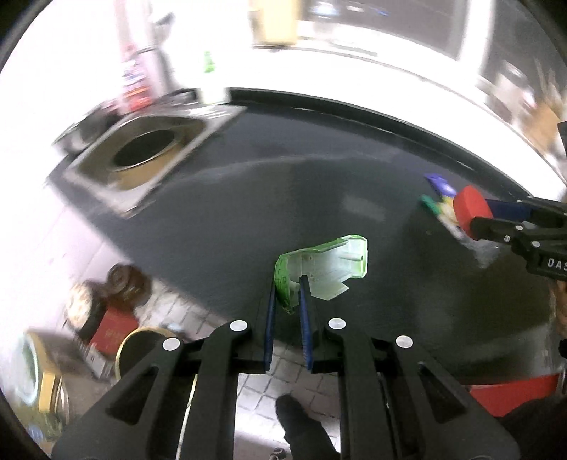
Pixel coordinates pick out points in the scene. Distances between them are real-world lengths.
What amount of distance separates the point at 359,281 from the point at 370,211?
0.385 ft

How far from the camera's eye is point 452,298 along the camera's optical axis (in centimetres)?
22.4

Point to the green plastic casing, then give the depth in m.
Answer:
(326, 265), 0.140 m

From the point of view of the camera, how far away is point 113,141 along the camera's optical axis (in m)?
0.528

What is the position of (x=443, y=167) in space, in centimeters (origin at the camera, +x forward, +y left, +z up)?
(39.6, -37.6, 14.7)

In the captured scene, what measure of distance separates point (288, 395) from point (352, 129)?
0.982 m

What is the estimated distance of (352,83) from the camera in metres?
0.420

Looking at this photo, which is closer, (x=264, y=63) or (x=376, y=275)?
(x=376, y=275)

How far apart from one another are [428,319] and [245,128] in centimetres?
49.8

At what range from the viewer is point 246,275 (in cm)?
25.1

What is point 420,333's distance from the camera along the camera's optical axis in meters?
0.203

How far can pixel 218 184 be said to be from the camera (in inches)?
13.45

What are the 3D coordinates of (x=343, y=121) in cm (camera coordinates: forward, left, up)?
(47.9, -14.6, 26.8)

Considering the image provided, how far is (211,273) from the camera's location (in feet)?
0.826

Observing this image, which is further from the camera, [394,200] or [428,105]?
[428,105]

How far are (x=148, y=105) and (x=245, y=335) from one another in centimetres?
87.4

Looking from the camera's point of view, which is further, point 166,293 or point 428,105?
point 166,293

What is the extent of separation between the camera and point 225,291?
0.782 ft
